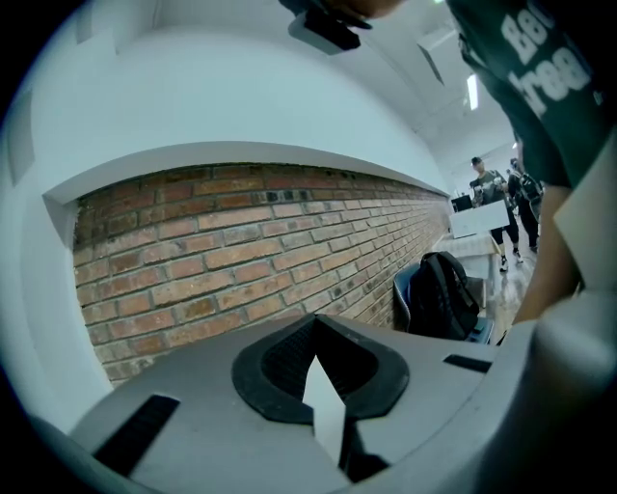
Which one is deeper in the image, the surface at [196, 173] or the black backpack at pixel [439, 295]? The black backpack at pixel [439, 295]
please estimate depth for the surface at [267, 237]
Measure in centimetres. About 46.4 centimetres
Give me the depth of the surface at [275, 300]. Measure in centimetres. About 43.5 centimetres
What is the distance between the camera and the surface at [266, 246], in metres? About 0.458 metres
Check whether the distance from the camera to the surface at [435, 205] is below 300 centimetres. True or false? True
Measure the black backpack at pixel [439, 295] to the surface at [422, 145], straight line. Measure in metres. About 3.014 metres
